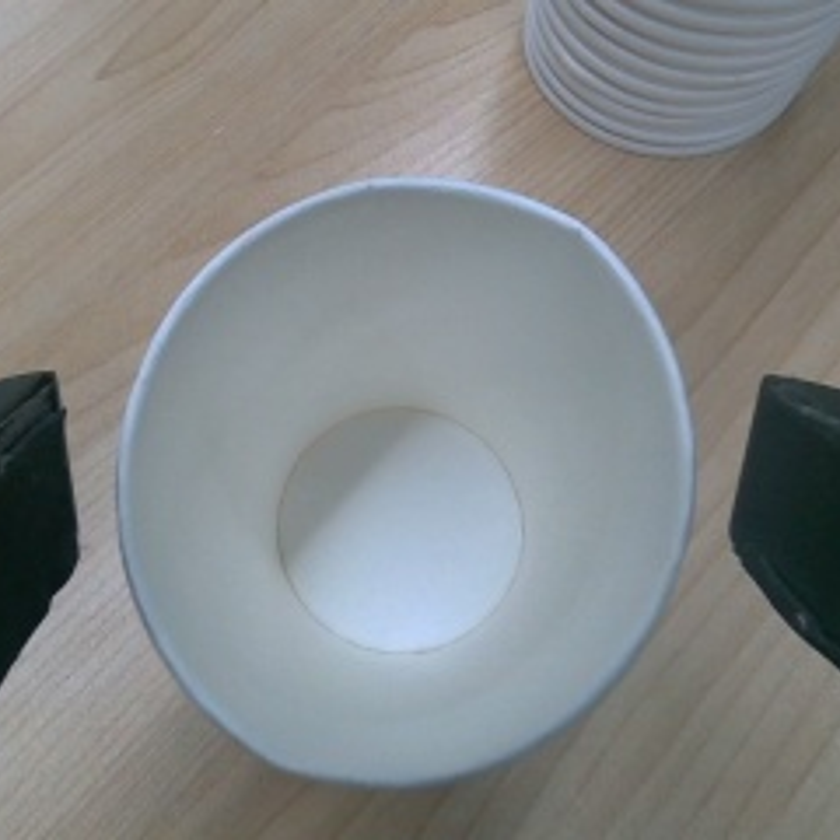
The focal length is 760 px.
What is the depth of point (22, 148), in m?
0.201
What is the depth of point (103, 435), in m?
0.179
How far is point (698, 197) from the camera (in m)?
0.187
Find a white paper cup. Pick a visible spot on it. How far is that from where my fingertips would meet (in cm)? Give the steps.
Where the fingertips would meet: pixel (425, 433), depth ≈ 11.2 cm
White paper cup: pixel (404, 446), depth ≈ 17.4 cm
Ahead = object depth − fingertip depth = 17.4 − 11.2 = 6.2 cm
Right of the fingertips ≈ 0.1 cm
Down from the fingertips ≈ 0.4 cm
Distance = √(ahead² + right² + down²) = √(6.2² + 0.1² + 0.4²) = 6.2 cm
